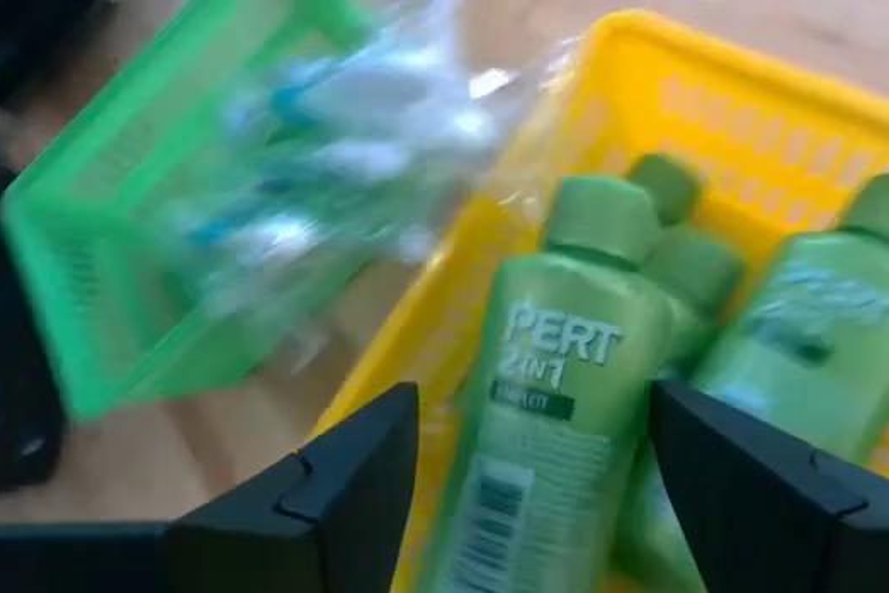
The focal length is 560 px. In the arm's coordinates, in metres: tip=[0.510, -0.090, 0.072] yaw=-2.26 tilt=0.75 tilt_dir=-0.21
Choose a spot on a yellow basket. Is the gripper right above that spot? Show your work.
Yellow basket: at (736, 126)
Spot straight below the gripper: (546, 402)
Offset right in the image: about 0.043 m
Offset up in the image: about 0.066 m
Image right, in the arm's axes = (cos(yaw), sin(yaw)) = (cos(-2.26), sin(-2.26)) = (-0.636, -0.772)
Image up, in the arm's axes = (-sin(yaw), cos(yaw)) = (0.772, -0.636)
Move = offset right * image right + offset up * image up = 0.043 * (-0.636, -0.772) + 0.066 * (0.772, -0.636) = (0.024, -0.075) m
Goal = tip + move = (0.510, -0.090) + (0.024, -0.075) = (0.534, -0.165) m
Length of the move = sqrt(0.024^2 + (-0.075)^2) = 0.079 m
Lined up (within 0.02 m)? 0.079 >= 0.02, so no
